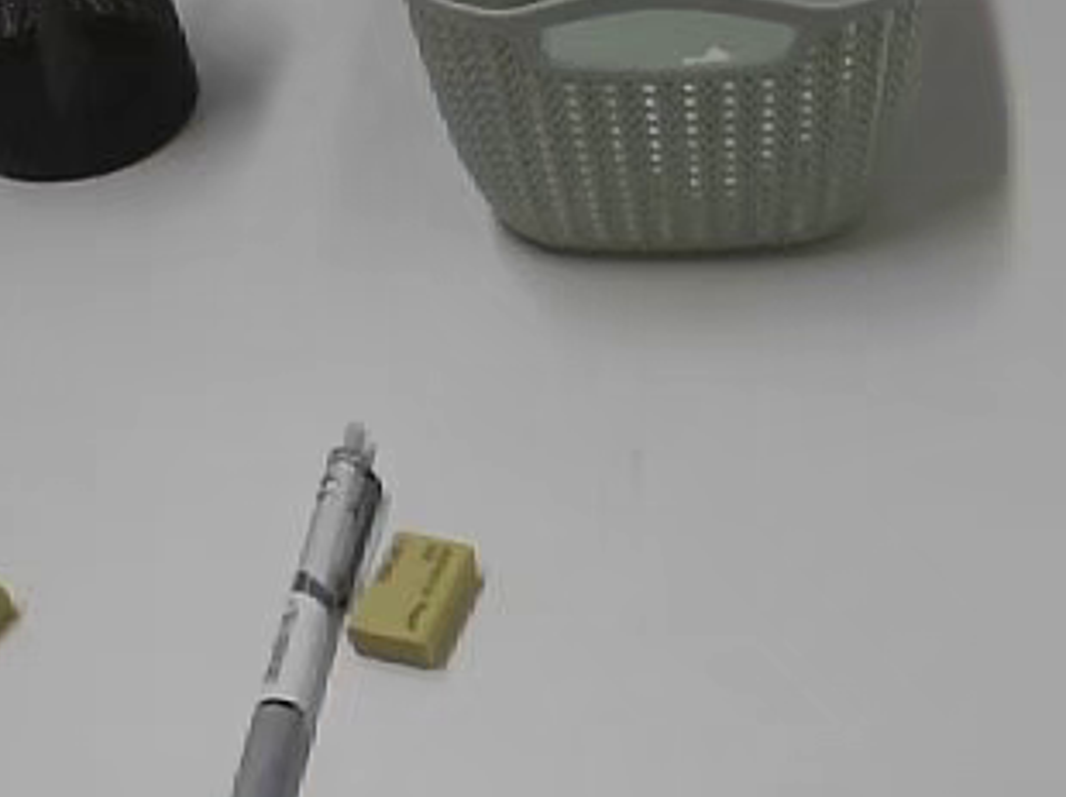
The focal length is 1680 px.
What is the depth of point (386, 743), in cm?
39.5
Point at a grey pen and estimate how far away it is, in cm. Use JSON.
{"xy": [280, 740], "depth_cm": 38.6}
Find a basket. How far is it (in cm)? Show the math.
Position in the image: (699, 77)
Opposite edges: (421, 49), (916, 49)
Size in the image = 916 − 421 = 495 px
Real size ≈ 13.1 cm
Depth = focal length × real size / size in the image = 1680 × 13.1 / 495 = 44.5 cm
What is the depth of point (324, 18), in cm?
57.4
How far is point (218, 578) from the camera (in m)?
0.426
